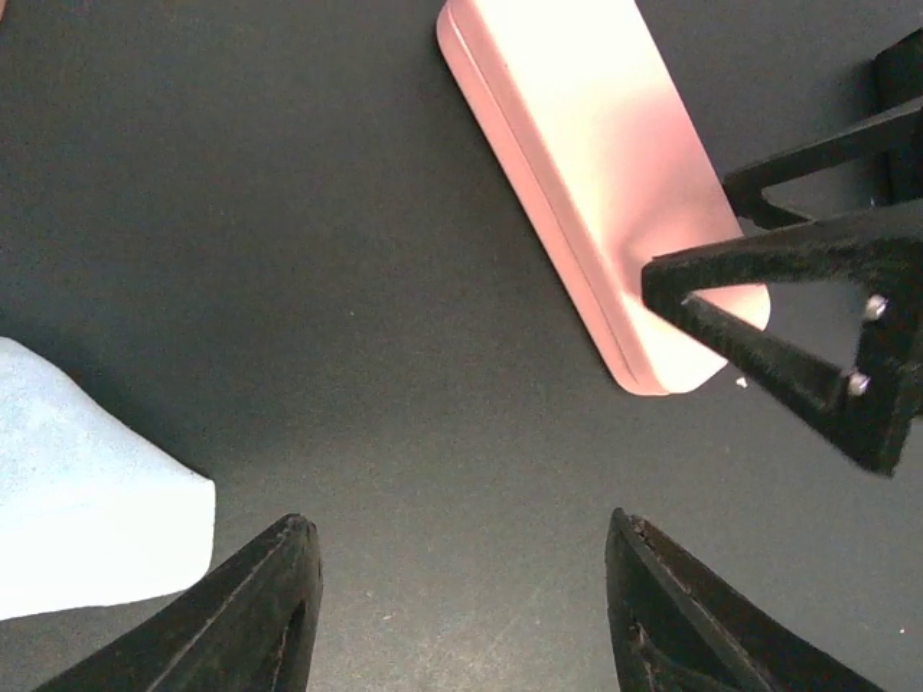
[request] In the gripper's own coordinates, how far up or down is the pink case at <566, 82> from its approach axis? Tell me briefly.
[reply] You need 7.1 cm up.
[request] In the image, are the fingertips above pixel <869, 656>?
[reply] Yes.
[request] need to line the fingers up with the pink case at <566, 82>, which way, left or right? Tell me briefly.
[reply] Confirmed: right.
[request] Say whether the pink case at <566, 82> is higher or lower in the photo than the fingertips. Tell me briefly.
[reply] The pink case at <566, 82> is higher in the photo.
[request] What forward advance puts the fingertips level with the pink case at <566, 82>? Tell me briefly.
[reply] 13.2 cm along the approach axis.
